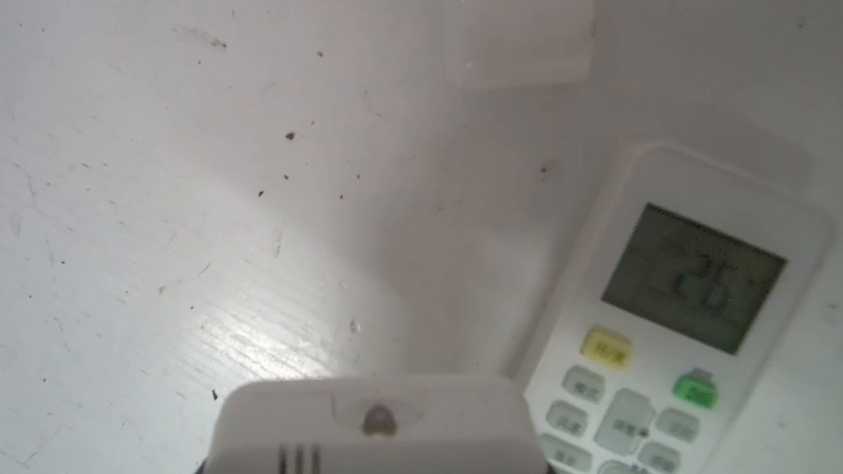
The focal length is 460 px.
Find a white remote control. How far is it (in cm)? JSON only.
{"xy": [699, 252], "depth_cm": 11.9}
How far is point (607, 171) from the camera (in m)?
0.132
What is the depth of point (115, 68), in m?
0.137
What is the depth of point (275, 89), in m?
0.135
